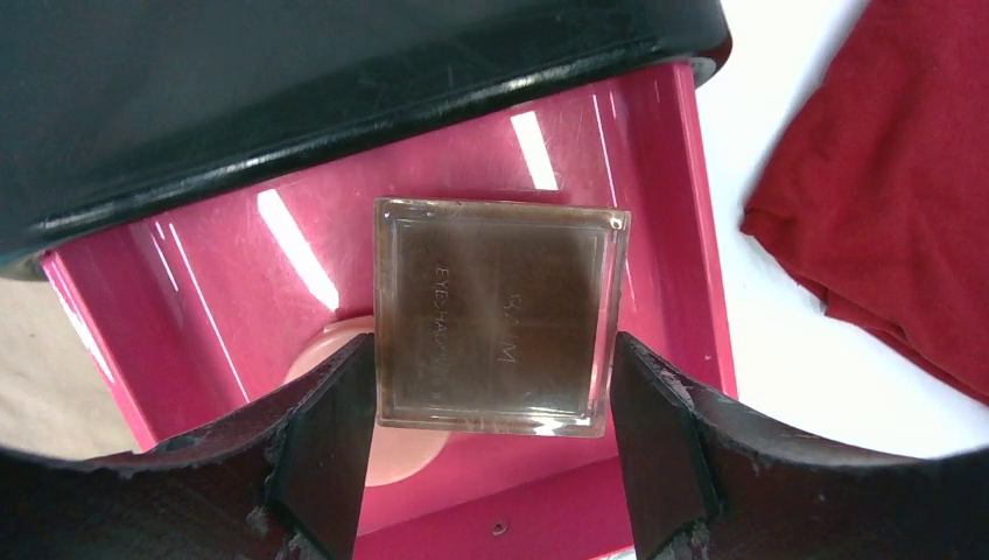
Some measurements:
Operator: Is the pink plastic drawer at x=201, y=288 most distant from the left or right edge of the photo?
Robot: right
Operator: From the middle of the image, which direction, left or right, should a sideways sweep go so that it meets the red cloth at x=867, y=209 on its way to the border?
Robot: right
